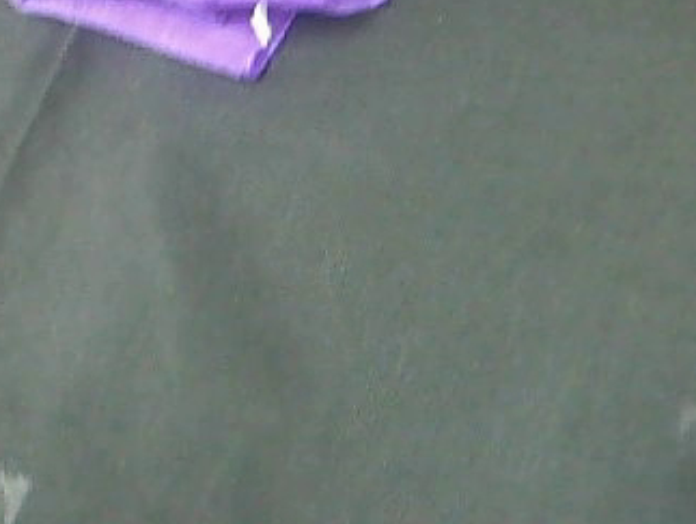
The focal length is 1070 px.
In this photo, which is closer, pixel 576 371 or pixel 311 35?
pixel 576 371

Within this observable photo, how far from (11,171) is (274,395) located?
0.163 m

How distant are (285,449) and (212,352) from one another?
0.168 feet

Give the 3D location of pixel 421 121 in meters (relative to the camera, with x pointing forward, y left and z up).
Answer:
(0.471, -0.032, 0.061)

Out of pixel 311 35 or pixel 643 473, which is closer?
pixel 643 473

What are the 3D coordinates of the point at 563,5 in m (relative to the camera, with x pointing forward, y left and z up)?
(0.487, -0.097, 0.116)

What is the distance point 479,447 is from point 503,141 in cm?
13.4

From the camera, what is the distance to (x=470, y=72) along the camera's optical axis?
47.8 cm

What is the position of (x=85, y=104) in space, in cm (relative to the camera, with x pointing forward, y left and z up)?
(49.2, 12.1, 7.2)

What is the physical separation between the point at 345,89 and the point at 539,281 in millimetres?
125

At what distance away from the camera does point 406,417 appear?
0.418m

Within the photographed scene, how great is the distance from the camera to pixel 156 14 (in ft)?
1.639

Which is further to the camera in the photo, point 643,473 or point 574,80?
point 574,80

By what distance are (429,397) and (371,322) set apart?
3.9cm

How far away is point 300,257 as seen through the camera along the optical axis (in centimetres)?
45.1

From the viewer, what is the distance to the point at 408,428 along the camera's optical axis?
416 mm

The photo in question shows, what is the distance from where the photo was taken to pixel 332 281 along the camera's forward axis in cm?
44.4

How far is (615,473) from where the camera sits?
15.80 inches

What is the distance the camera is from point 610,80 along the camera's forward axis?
46.9 cm

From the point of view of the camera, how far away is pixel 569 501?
399mm

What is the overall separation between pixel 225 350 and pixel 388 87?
13.9 cm
